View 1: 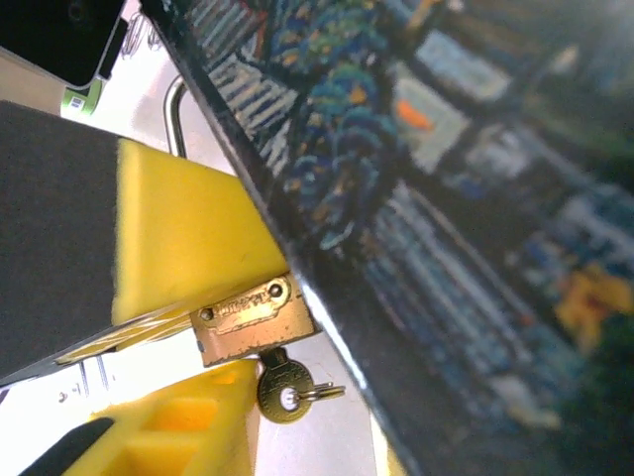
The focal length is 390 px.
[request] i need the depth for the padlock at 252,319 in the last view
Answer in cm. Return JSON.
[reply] {"result_cm": 8.9}
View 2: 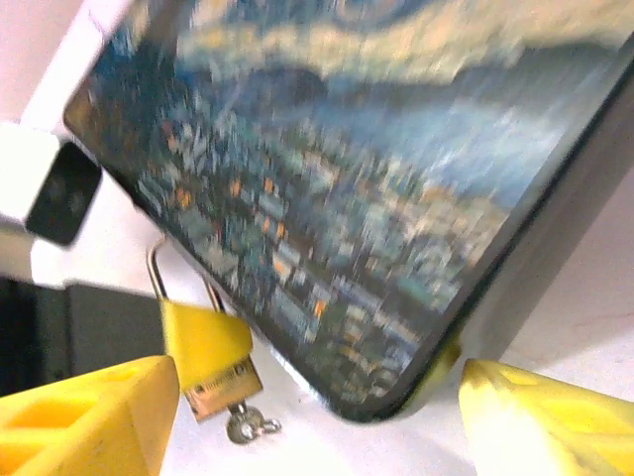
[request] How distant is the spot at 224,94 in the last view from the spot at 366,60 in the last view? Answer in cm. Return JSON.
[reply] {"result_cm": 5.6}
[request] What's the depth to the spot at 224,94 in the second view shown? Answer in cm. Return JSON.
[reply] {"result_cm": 14.1}
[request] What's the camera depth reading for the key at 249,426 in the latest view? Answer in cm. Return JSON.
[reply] {"result_cm": 16.0}
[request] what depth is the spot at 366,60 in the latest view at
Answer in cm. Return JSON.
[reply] {"result_cm": 11.2}
